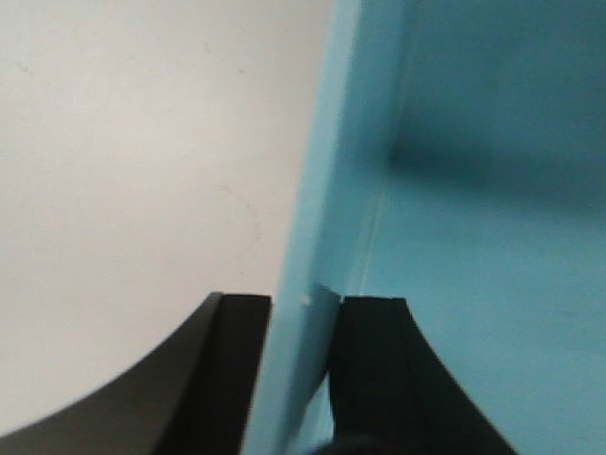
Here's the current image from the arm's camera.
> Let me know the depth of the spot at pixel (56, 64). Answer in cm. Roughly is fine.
approx. 24 cm
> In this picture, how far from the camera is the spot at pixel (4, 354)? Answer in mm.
approx. 271 mm
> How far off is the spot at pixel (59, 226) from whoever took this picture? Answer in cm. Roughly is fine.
approx. 25 cm
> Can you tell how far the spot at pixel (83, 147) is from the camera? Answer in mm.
approx. 244 mm
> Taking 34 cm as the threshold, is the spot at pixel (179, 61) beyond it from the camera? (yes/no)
no
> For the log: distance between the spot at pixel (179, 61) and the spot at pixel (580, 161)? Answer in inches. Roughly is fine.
approx. 6 in
